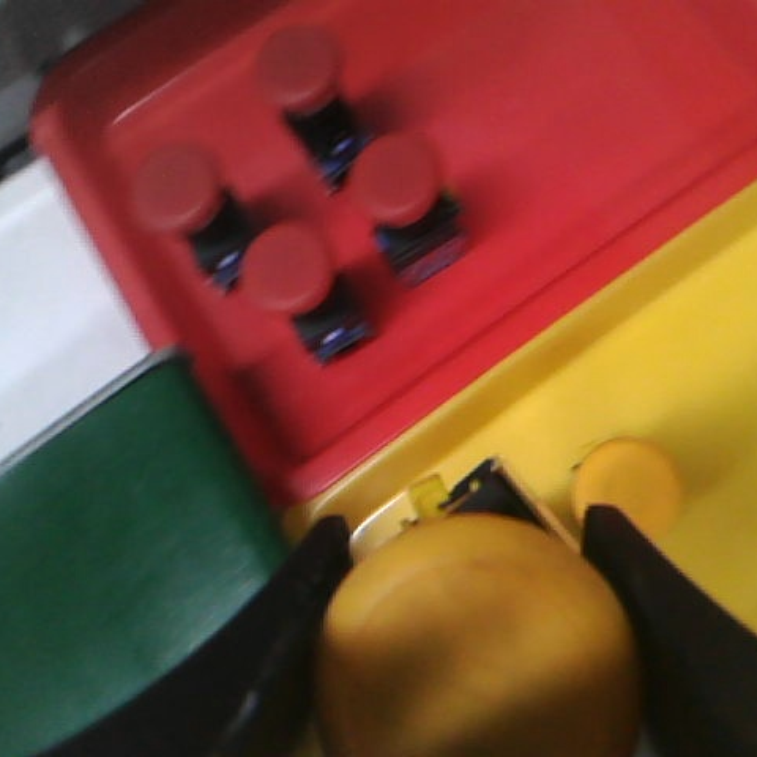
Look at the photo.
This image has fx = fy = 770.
Prompt: The red button at (287, 276) from the red tray at (585, 122), distance?
1: 37 centimeters
2: 18 centimeters
Response: 2

Prompt: How much is the width of the red button at (287, 276)?
1: 3 centimeters
2: 6 centimeters
Response: 1

Prompt: For my depth test, please say which of the red tray at (585, 122) and the red button at (287, 276) is the farther object.
1: the red button
2: the red tray
Response: 2

